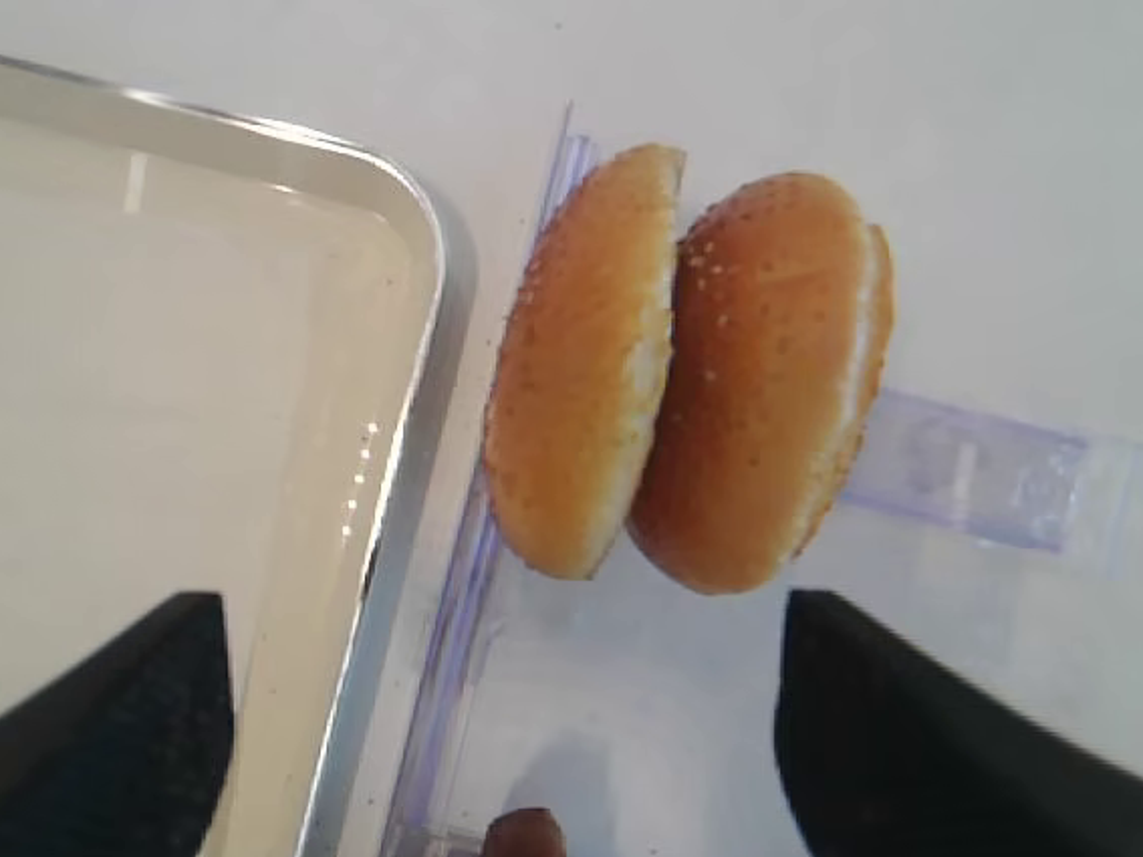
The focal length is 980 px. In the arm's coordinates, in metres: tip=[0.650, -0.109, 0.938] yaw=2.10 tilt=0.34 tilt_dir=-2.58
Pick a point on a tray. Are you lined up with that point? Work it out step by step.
Tray: at (146, 313)
Where the gripper would land: (505, 559)
Gap right in the picture: about -0.098 m
Gap up in the picture: about 0.056 m
Picture right, in the arm's axes = (cos(yaw), sin(yaw)) = (cos(2.10), sin(2.10)) = (-0.505, 0.863)
Picture up, in the arm's axes = (-sin(yaw), cos(yaw)) = (-0.863, -0.505)
Move = gap right * picture right + gap up * picture up = -0.098 * (-0.505, 0.863) + 0.056 * (-0.863, -0.505) = (0.001, -0.113) m
Target = tip + move = (0.650, -0.109) + (0.001, -0.113) = (0.651, -0.222) m
Distance to move = sqrt(0.001^2 + (-0.113)^2) = 0.113 m
Lined up (within 0.02 m)? 0.113 >= 0.02, so no
